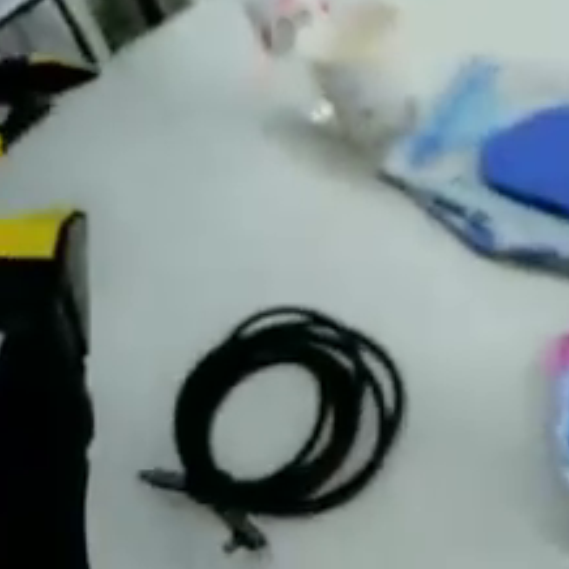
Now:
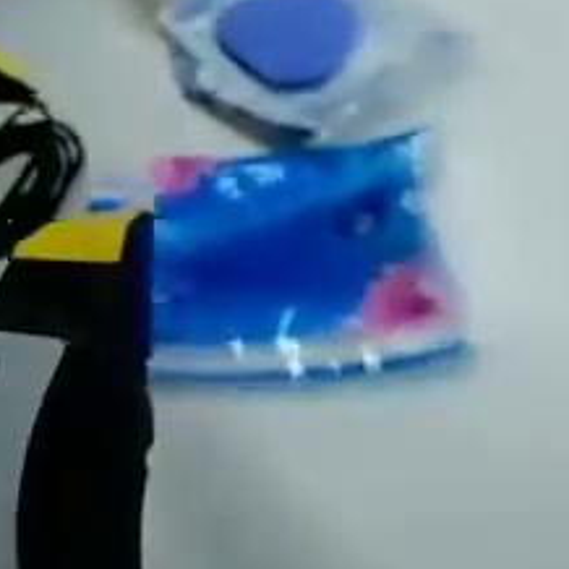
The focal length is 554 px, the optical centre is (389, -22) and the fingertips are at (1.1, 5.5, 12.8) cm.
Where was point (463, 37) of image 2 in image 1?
out of view
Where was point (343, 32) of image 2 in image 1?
out of view
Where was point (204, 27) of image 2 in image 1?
[463, 171]
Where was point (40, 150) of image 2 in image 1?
[315, 366]
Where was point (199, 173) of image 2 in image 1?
out of view
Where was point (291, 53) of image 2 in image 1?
out of view
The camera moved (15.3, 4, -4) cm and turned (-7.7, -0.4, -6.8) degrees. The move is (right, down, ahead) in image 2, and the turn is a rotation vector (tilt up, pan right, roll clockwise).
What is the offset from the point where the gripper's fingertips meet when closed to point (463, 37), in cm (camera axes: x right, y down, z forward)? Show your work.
In image 1: out of view, so can't triangulate
Estimated depth: about 27.1 cm
Right of the camera = (x - centre x) * depth / focal length = (463 - 389) * 27.1 / 554 = 3.6 cm
Down from the camera = (y - centre y) * depth / focal length = (37 - (-22)) * 27.1 / 554 = 2.9 cm
Offset = (right, down, depth) - fingertips = (3.6, 2.9, 27.1) - (1.1, 5.5, 12.8) = (2.5, -2.6, 14.3) cm
Between the fingers? no
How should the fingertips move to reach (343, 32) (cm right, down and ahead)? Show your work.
In image 1: out of view, so can't triangulate
Estimated depth: about 30.2 cm
Right of the camera = (x - centre x) * depth / focal length = (343 - 389) * 30.2 / 554 = -2.5 cm
Down from the camera = (y - centre y) * depth / focal length = (32 - (-22)) * 30.2 / 554 = 2.9 cm
Offset = (right, down, depth) - fingertips = (-2.5, 2.9, 30.2) - (1.1, 5.5, 12.8) = (-3.6, -2.6, 17.4) cm
Between the fingers? no
